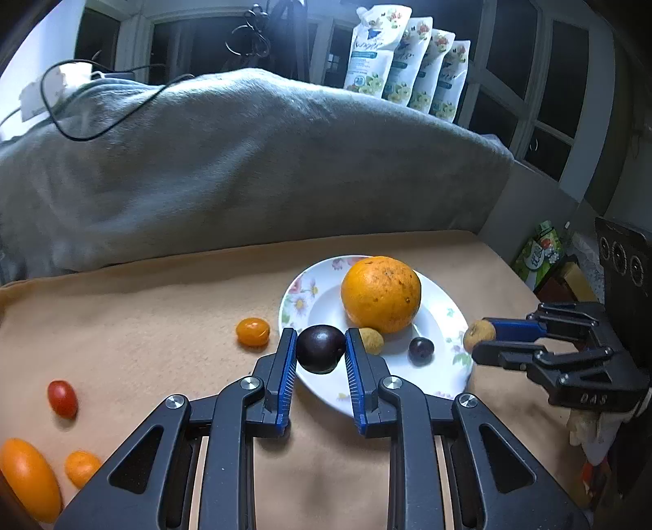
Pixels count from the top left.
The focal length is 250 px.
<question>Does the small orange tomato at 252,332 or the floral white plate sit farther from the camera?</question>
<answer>The floral white plate</answer>
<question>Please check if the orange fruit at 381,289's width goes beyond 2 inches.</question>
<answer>Yes</answer>
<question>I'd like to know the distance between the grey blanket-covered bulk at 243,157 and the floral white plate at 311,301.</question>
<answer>5.6 inches</answer>
